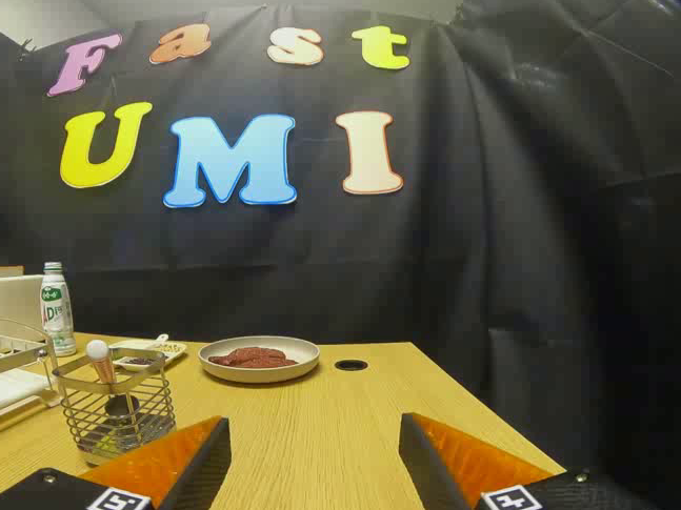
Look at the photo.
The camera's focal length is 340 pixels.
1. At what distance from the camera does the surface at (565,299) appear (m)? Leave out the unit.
0.640
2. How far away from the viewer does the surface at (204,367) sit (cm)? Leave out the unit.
45.8
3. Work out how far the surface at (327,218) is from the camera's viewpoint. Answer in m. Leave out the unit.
0.902
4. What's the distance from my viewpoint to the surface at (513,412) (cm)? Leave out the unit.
70.6
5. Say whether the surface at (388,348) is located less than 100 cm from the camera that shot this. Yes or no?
Yes
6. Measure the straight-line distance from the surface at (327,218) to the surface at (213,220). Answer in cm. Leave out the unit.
30.0
